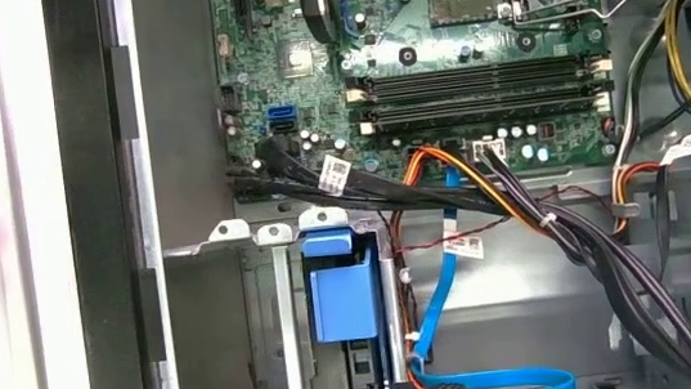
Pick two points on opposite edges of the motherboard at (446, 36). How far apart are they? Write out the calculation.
Actual size ≈ 24.7 cm
Edge pixels: (215, 36), (606, 36)
Size in pixels = 606 - 215 = 391 px
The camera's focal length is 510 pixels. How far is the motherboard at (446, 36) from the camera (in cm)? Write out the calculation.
Depth = focal length * actual size / size in pixels = 510 * 24.7 / 391 = 32.2 cm
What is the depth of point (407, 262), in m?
0.340
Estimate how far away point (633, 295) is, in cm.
22.6
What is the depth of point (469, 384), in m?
0.184
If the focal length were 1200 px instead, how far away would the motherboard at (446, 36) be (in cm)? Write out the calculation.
Depth = focal length * actual size / size in pixels = 1200 * 24.7 / 391 = 75.8 cm
